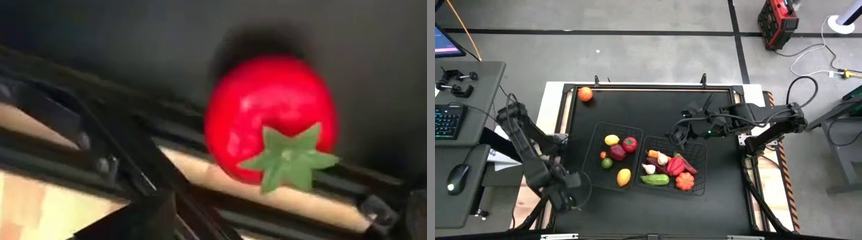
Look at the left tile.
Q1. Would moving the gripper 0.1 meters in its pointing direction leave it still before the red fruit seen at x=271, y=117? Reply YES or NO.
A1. NO

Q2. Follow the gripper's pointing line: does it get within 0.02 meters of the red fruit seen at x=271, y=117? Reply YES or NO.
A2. YES

